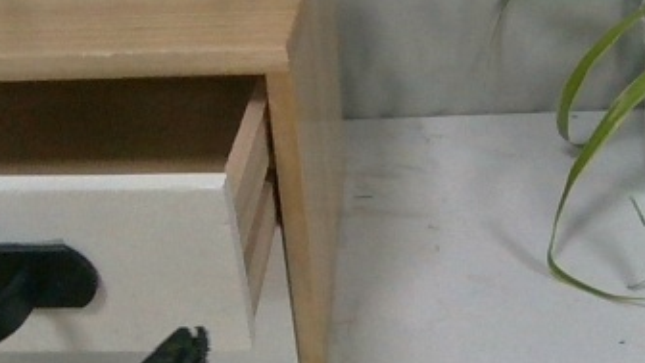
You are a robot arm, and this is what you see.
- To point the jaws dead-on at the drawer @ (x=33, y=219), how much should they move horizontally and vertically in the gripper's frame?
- left: 12.9 centimeters; down: 8.1 centimeters
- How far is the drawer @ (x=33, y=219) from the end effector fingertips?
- 21.0 centimeters
